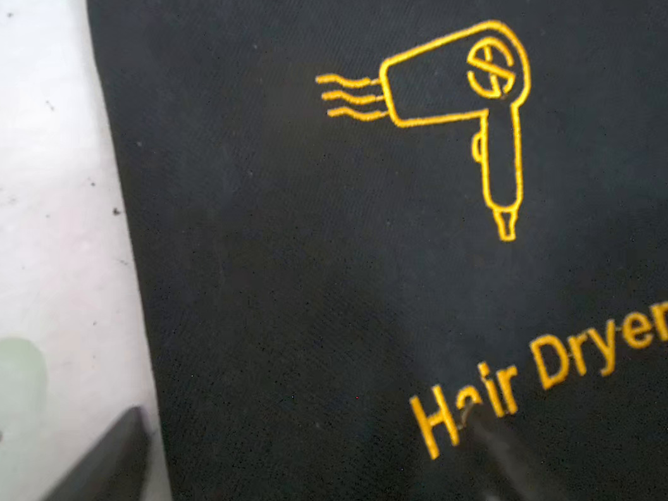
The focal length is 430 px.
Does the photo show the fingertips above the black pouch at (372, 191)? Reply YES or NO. NO
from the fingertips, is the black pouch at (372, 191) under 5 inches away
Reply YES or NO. YES
